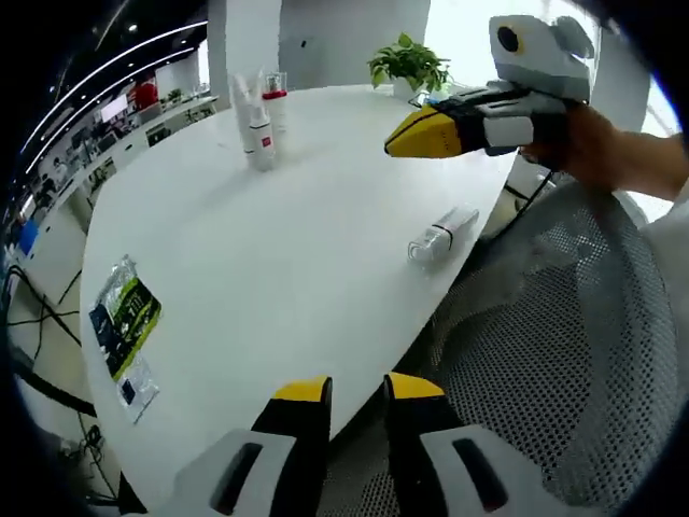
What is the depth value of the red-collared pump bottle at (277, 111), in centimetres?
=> 29 centimetres.
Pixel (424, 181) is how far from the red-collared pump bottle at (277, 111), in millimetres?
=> 271 millimetres.
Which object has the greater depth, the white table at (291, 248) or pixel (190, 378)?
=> The white table at (291, 248).
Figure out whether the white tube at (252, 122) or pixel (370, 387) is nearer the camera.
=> Pixel (370, 387).
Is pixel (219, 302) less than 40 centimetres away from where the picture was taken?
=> Yes.
